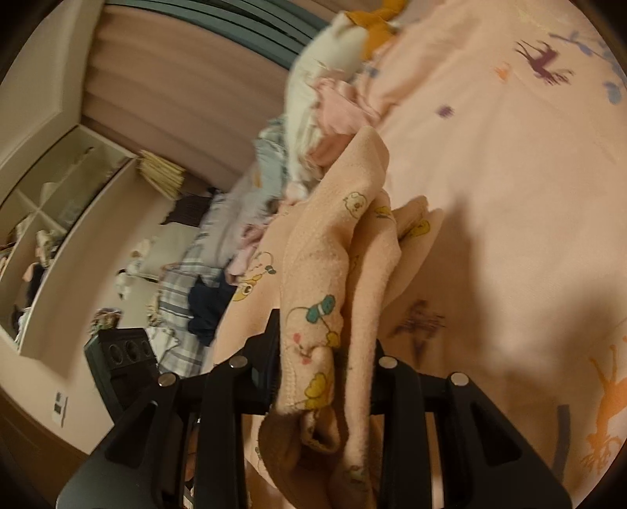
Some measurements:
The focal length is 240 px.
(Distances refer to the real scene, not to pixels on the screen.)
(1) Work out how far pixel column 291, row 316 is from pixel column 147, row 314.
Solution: 124.9 centimetres
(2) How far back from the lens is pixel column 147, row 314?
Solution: 97.6 centimetres
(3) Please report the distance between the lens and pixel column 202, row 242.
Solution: 118.8 centimetres
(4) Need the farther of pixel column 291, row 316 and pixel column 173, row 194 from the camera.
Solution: pixel column 173, row 194
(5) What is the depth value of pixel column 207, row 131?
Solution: 133.7 centimetres
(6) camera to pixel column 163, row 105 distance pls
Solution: 114.5 centimetres
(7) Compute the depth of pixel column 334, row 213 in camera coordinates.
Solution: 10.1 centimetres
